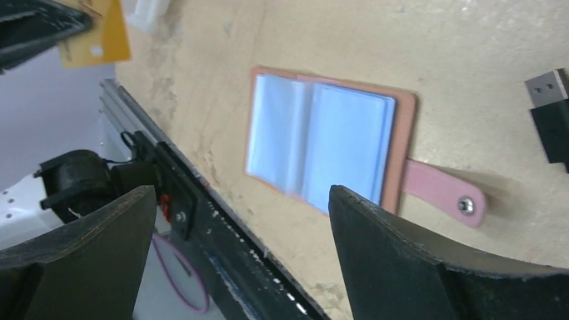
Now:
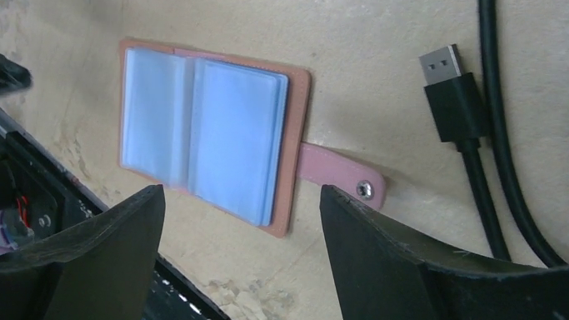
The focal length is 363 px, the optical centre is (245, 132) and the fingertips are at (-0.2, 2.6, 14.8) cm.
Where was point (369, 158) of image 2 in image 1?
[474, 177]
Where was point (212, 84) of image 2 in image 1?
[326, 105]
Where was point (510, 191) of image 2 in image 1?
out of view
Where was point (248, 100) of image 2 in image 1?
[357, 119]
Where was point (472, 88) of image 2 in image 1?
out of view
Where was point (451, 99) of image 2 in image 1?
[558, 121]
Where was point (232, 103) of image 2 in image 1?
[344, 122]
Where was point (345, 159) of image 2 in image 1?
[448, 176]
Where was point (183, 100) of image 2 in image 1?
[301, 118]
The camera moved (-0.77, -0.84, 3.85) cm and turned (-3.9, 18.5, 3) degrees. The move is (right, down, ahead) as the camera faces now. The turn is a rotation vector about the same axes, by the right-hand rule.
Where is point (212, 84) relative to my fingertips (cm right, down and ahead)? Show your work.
In image 1: (326, 105)
Lens distortion: small
With the camera's turn undone = (326, 105) rotated by (3.9, -18.5, -3) degrees = (205, 79)
Shift in x = 205 − 212 = -7 px, too small to triangulate
Depth ≈ 23.2 cm
Right of the camera = (x − centre x) × depth / focal length = (212 − 245) × 23.2 / 363 = -2.1 cm
Down from the camera = (y − centre y) × depth / focal length = (84 − 132) × 23.2 / 363 = -3.1 cm
Offset = (right, down, depth) − fingertips = (-2.1, -3.1, 23.2) − (-0.2, 2.6, 14.8) = (-1.9, -5.7, 8.4) cm
Between the fingers? no
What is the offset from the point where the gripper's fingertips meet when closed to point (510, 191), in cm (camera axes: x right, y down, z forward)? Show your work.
In image 1: out of view, so can't triangulate
Depth ≈ 14.7 cm
Right of the camera ≈ 10.9 cm
Down from the camera ≈ 2.4 cm
Offset = (right, down, depth) − fingertips = (10.9, 2.4, 14.7) − (-0.2, 2.6, 14.8) = (11.1, -0.2, -0.1) cm
Between the fingers? no
